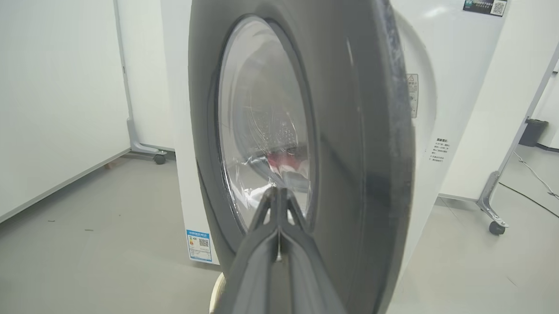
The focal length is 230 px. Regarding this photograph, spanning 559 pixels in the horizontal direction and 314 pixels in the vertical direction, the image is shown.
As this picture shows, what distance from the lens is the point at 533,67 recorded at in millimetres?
834

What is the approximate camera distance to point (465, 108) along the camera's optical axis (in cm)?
40.3

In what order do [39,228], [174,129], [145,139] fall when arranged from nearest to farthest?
[174,129] → [39,228] → [145,139]

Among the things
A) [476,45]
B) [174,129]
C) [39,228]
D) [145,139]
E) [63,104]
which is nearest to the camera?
[476,45]

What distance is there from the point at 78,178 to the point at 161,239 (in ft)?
1.782

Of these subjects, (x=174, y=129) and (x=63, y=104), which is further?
(x=63, y=104)

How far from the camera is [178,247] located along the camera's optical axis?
72.7 centimetres

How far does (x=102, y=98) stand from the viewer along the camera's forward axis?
1.034m

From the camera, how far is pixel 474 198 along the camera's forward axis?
3.550ft

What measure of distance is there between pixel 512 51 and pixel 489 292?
85.9 centimetres

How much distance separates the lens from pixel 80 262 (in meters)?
0.634

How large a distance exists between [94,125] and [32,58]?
12.92 inches

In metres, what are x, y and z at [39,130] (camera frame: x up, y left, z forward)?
(0.096, 0.837, 0.787)

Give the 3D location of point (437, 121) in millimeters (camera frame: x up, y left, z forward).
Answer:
(64, -286, 418)

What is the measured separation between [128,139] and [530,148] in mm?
3775

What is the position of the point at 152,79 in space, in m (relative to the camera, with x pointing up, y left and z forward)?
(0.375, 0.620, 1.148)

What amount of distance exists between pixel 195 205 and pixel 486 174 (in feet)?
4.093

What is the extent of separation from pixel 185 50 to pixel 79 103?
796mm

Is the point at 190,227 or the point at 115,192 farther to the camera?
the point at 115,192

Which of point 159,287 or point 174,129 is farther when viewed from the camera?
point 159,287

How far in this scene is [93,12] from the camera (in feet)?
3.061

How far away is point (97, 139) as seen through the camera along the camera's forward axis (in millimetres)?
1044

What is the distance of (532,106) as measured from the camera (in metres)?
0.880
